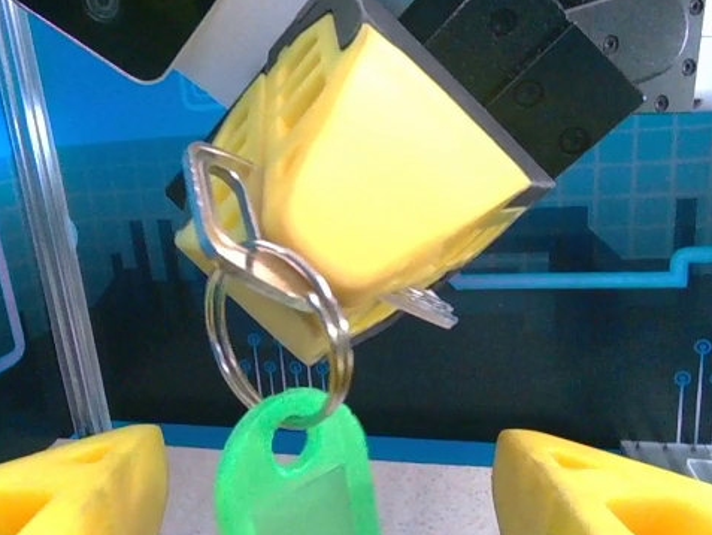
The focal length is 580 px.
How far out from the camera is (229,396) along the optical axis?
2.677 feet

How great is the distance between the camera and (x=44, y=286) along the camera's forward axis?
77.7cm

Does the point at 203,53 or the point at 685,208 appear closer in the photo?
the point at 203,53

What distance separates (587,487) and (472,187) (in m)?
0.040

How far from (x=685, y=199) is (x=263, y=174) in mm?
658

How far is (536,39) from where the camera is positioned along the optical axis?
0.129 m

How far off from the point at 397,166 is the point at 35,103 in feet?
2.593

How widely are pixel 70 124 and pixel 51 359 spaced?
0.327 metres

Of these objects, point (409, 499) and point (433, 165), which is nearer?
point (433, 165)

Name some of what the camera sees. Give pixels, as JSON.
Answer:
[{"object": "green plastic tag", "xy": [297, 510]}, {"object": "steel keyring", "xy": [278, 326]}]

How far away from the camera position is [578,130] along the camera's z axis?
0.131m

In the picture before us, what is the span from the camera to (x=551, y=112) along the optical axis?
130mm

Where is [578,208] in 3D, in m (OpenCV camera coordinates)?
(0.244, -0.065, 0.651)

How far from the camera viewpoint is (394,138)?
3.06 inches

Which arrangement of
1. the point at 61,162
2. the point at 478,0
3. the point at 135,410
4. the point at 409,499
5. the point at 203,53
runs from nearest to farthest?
the point at 478,0 → the point at 203,53 → the point at 409,499 → the point at 61,162 → the point at 135,410

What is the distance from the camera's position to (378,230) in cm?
7.4

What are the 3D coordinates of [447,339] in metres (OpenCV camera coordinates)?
(0.111, 0.089, 0.728)

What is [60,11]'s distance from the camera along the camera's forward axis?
0.126 metres
